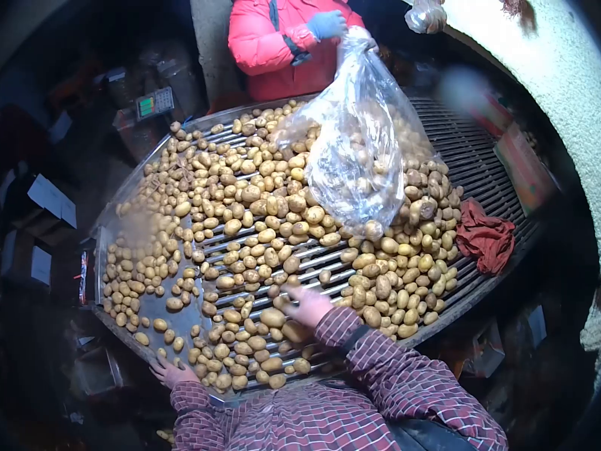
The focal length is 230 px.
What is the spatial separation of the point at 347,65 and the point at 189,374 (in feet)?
3.177

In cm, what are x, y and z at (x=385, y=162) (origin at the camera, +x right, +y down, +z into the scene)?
(20.7, -15.0, 52.0)

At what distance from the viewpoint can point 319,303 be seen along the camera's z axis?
477 mm

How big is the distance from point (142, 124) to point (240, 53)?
0.984 m

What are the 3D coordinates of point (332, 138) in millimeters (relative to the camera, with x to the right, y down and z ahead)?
(89, -241, 603)

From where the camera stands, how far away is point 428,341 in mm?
882

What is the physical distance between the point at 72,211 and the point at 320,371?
91.64 inches

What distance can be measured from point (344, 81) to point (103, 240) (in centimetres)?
97.2

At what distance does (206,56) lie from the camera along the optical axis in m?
1.170

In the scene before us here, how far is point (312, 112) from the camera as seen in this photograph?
58.4cm

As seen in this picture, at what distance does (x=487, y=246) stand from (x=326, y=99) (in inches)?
28.53

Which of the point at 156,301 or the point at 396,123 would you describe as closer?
the point at 156,301

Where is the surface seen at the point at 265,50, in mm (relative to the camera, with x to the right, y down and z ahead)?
(-93, -494, 510)

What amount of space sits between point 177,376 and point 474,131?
1741 millimetres

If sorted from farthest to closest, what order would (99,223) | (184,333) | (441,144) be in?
(441,144), (99,223), (184,333)

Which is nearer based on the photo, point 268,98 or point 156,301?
point 156,301

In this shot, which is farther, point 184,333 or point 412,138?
point 412,138

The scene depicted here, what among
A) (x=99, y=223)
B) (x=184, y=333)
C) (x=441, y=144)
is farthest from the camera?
(x=441, y=144)

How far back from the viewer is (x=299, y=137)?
0.727 metres

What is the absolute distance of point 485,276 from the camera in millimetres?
624

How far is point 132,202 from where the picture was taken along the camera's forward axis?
689mm

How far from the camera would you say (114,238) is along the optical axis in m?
0.668

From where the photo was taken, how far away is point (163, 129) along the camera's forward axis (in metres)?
1.269
